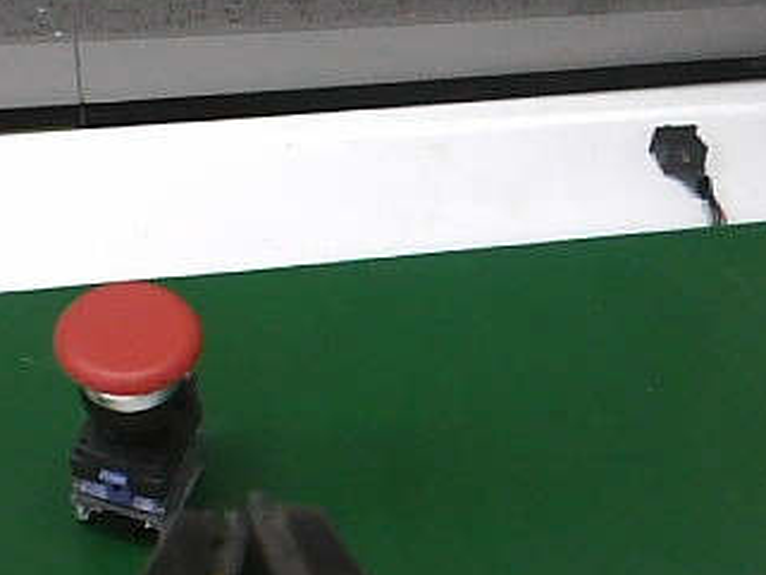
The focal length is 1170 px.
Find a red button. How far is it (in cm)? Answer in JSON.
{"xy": [130, 337], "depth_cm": 30.2}
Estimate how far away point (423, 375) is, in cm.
39.3
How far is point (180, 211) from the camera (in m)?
0.549
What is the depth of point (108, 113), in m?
0.593
